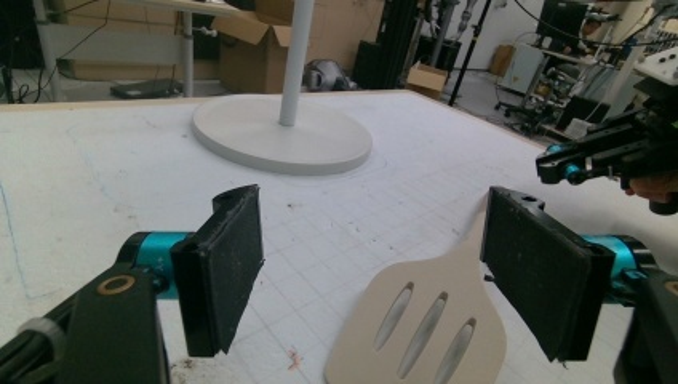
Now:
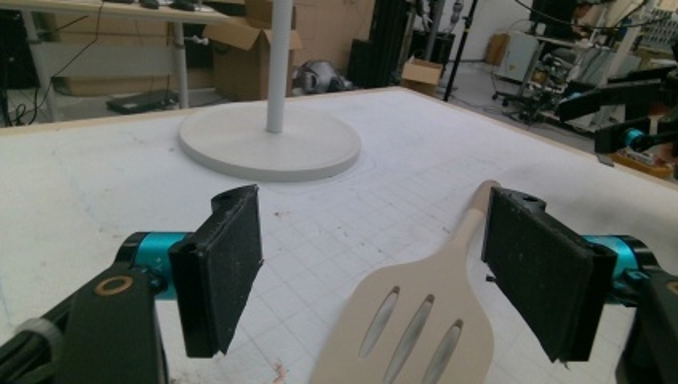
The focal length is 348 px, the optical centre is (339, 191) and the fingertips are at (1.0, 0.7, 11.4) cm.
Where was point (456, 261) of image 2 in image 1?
[468, 262]
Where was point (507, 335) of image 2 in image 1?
[516, 336]
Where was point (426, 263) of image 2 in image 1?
[437, 261]
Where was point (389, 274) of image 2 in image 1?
[401, 270]
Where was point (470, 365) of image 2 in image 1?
[483, 363]
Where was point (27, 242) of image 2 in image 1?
[43, 217]
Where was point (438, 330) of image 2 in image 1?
[452, 326]
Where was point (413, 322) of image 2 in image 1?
[427, 317]
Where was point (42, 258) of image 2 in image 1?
[58, 233]
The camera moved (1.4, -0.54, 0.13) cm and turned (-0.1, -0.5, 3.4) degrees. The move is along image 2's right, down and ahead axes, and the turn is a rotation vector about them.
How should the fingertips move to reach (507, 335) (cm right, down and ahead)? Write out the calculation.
Same point in image 1: (516, 336)
Lens distortion: small
Without the rotation = (516, 336) rotated by (0.1, 0.5, -3.4) degrees = (528, 325)
Parallax in x = 528 - 507 = 21 px
Pixels from centre = 528 - 339 = 189 px
Depth = (focal length × move right - pixels from centre × move ahead) / parallax = (348 × 1.4 - 189 × 0.13) / 21 = (487.2 - 24.57) / 21 = 462.63 / 21 = 22.0 cm
Right of the camera = (x - centre x) × depth / focal length = (507 - 339) × 22.0 / 348 = 10.6 cm
Down from the camera = (y - centre y) × depth / focal length = (335 - 191) × 22.0 / 348 = 9.1 cm
Offset = (right, down, depth) - fingertips = (10.6, 9.1, 22.0) - (1.0, 0.7, 11.4) = (9.6, 8.4, 10.6) cm
Between the fingers? no
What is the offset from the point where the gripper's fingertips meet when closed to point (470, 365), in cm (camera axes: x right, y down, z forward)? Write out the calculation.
Same point in image 1: (483, 363)
Lens distortion: small
Without the rotation = (483, 363) rotated by (0.1, 0.5, -3.4) degrees = (496, 354)
Parallax in x = 496 - 470 = 26 px
Pixels from centre = 496 - 339 = 157 px
Depth = (focal length × move right - pixels from centre × move ahead) / parallax = (348 × 1.4 - 157 × 0.13) / 26 = (487.2 - 20.41) / 26 = 466.79 / 26 = 18.0 cm
Right of the camera ≈ 6.9 cm
Down from the camera ≈ 9.1 cm
Offset = (right, down, depth) - fingertips = (6.9, 9.1, 18.0) - (1.0, 0.7, 11.4) = (5.9, 8.4, 6.6) cm
Between the fingers? no
